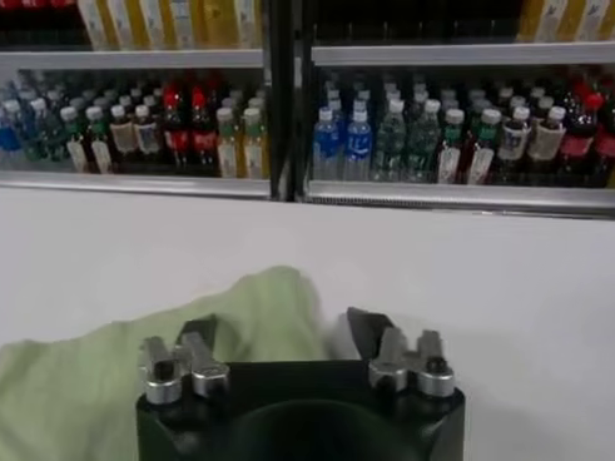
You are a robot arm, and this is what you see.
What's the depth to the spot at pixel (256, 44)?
It's 915 mm away.
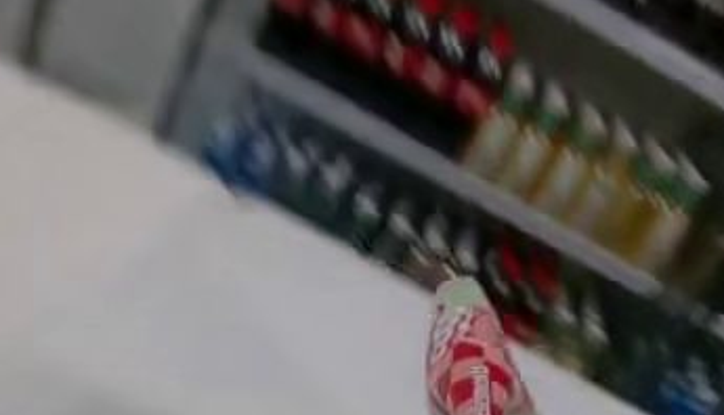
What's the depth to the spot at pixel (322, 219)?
It's 1321 mm away.
